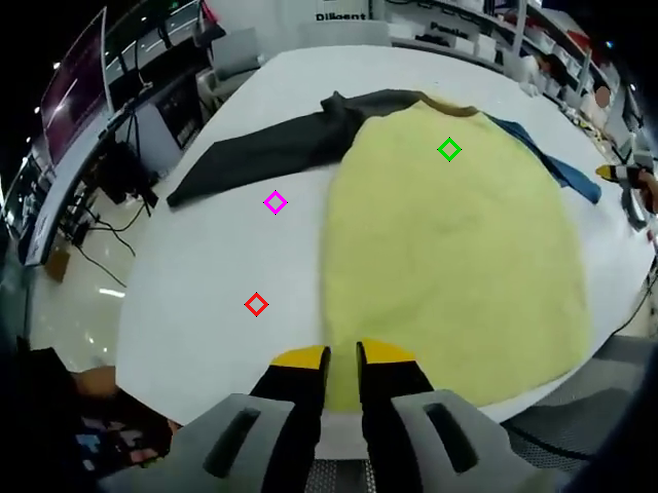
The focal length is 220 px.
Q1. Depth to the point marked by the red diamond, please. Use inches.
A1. about 6.0 in

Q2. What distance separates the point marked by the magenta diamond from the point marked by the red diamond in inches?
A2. about 3.8 in

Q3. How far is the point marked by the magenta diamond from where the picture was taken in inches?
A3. about 7.8 in

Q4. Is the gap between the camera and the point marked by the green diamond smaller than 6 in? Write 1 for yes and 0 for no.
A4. 0

